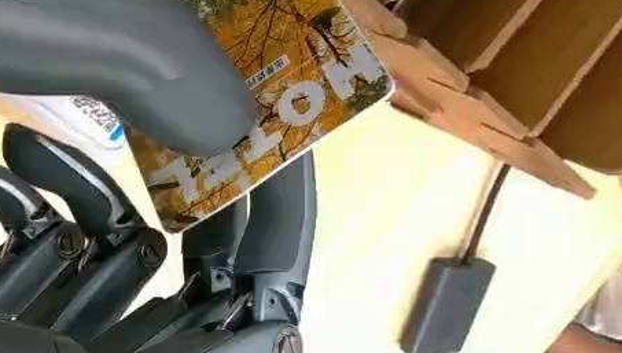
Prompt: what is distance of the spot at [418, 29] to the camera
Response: approximately 10 inches

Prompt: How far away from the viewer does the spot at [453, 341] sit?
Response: approximately 17 inches

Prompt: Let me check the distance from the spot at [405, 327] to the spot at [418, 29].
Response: approximately 10 inches

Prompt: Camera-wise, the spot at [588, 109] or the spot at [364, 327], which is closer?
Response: the spot at [588, 109]

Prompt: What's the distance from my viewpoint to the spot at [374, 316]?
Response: approximately 16 inches

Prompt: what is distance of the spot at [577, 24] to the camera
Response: approximately 8 inches

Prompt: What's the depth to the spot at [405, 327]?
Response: approximately 17 inches

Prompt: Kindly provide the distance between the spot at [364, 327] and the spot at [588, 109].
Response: approximately 9 inches

